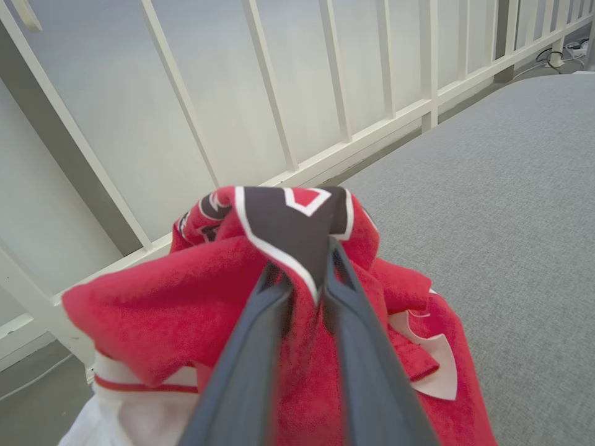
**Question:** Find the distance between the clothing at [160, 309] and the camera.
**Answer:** 0.098 m.

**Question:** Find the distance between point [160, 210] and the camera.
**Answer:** 0.814 m.

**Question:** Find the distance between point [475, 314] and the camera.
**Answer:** 0.223 m.

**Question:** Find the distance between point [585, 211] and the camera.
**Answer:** 0.278 m.

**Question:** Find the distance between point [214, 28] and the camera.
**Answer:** 0.713 m.

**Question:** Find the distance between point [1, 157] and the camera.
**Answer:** 0.594 m.

